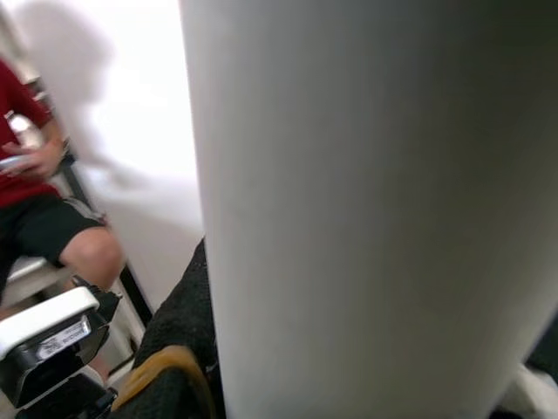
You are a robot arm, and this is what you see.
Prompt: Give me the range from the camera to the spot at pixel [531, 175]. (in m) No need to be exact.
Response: 0.04

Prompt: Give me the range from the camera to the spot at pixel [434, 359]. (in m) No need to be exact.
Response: 0.05

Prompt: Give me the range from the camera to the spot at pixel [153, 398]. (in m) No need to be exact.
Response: 0.06

